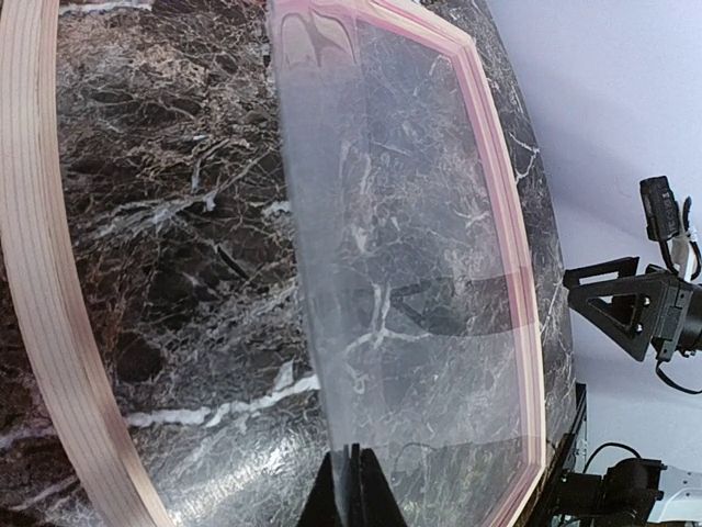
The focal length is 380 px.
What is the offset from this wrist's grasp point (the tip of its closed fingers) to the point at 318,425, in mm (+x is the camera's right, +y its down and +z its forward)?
(-12, 15, 61)

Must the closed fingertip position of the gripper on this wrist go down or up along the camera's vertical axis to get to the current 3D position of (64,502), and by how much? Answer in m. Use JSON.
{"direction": "down", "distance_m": 0.021}

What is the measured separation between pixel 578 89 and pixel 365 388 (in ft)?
1.716

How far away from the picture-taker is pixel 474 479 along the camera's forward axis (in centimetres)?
24.3

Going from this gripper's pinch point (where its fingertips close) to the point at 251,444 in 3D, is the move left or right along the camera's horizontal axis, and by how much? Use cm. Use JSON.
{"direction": "left", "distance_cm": 3.7}

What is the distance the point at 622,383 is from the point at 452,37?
59.5 centimetres

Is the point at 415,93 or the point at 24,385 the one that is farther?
the point at 415,93

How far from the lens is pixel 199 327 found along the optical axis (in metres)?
0.123

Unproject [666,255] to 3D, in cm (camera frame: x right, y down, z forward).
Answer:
(27.9, -0.8, 24.0)

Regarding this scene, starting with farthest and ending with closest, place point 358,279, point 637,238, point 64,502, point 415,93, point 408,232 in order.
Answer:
point 637,238 > point 415,93 > point 408,232 > point 358,279 > point 64,502

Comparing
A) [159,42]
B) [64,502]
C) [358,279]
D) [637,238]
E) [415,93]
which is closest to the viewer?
[64,502]

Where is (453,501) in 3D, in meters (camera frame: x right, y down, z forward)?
(0.079, 0.167, 0.222)

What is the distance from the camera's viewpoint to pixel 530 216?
1.220 ft

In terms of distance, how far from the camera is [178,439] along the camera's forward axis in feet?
0.366

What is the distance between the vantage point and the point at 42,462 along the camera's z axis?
0.078 m

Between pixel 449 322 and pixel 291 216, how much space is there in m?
0.128

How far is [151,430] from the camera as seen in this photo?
0.106 meters

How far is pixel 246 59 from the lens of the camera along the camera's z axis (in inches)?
5.72

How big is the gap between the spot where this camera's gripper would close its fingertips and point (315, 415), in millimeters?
63

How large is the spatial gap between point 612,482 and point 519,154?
0.420 m

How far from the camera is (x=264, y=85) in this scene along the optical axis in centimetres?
15.1

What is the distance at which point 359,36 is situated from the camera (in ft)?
0.649

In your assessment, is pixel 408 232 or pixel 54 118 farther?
pixel 408 232

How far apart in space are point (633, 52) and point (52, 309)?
2.096 feet

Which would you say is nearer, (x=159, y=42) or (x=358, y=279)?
(x=159, y=42)

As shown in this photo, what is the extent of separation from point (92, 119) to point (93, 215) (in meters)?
0.034

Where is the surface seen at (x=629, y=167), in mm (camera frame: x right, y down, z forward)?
(409, -139, 415)
